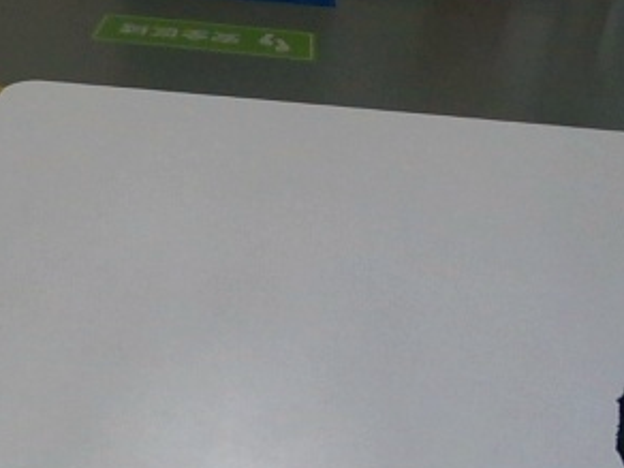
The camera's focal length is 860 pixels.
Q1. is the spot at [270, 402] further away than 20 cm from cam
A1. Yep

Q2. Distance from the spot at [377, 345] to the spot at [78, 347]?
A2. 16.2 cm

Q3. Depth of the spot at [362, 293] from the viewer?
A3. 52.1 cm

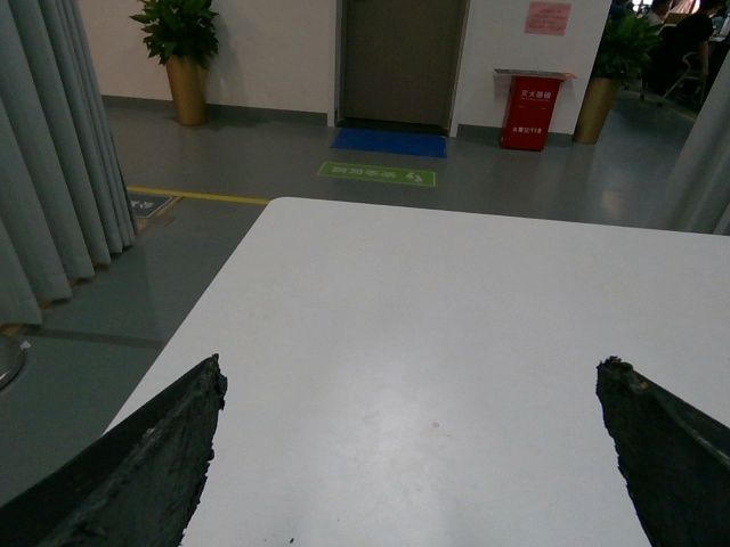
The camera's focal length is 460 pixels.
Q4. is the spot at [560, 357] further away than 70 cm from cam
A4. Nope

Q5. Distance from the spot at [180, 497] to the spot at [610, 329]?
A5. 51.1 cm

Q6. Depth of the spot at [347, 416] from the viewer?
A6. 36.5 cm

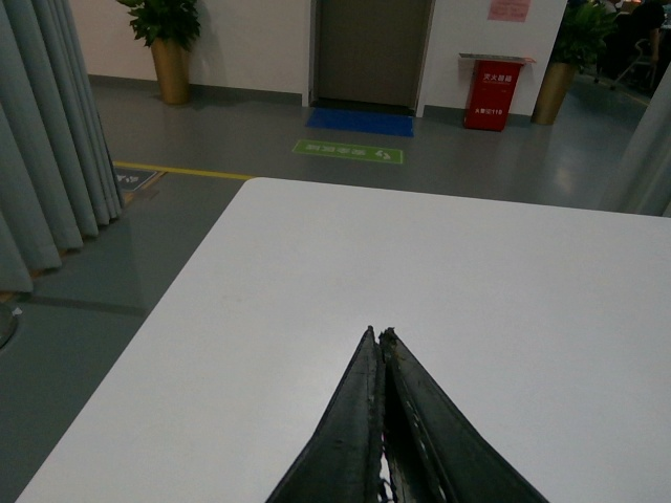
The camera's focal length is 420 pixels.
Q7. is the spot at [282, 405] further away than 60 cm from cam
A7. Nope

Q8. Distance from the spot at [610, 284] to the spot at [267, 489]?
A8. 47.0 cm

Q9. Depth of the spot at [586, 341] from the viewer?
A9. 42.2 cm

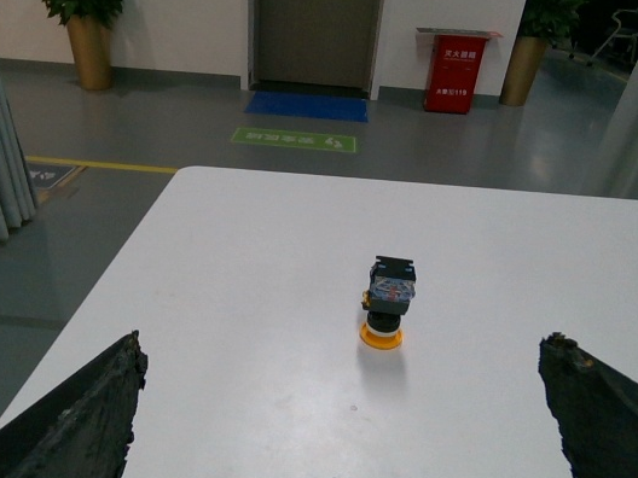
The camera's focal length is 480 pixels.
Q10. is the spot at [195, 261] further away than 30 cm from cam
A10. Yep

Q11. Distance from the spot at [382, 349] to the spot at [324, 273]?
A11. 12.9 cm

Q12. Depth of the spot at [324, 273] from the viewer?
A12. 52.1 cm

